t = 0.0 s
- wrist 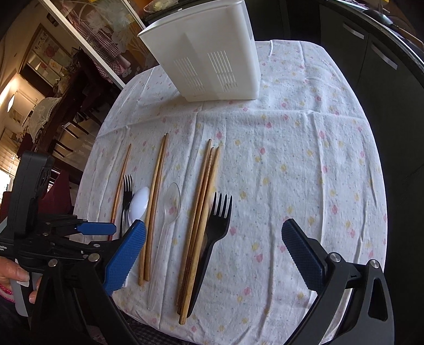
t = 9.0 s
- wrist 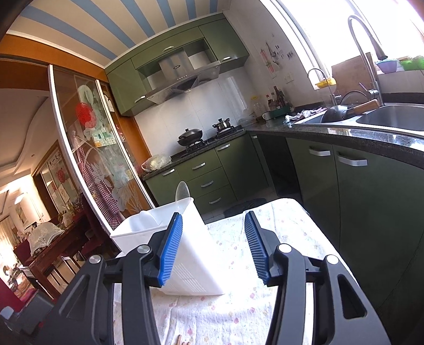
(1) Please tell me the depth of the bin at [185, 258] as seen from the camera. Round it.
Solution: approx. 7 inches
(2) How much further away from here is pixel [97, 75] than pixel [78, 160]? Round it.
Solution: approx. 19 inches
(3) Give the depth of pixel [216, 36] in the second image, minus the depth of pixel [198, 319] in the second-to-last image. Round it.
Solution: 56 inches
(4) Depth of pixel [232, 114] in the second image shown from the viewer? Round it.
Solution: approx. 87 inches
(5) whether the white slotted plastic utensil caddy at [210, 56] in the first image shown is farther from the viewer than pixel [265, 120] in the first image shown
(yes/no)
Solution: no
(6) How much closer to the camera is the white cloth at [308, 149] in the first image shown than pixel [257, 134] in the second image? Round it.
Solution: 46 inches
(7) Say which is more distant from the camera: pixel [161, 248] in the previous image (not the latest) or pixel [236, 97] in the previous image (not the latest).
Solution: pixel [236, 97] in the previous image (not the latest)
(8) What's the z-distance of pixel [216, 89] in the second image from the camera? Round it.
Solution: approx. 84 inches
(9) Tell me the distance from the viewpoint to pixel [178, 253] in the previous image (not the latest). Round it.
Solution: approx. 7 inches
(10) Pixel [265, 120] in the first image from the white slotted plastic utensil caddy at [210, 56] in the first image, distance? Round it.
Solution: approx. 5 inches
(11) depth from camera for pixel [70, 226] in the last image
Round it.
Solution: approx. 56 inches
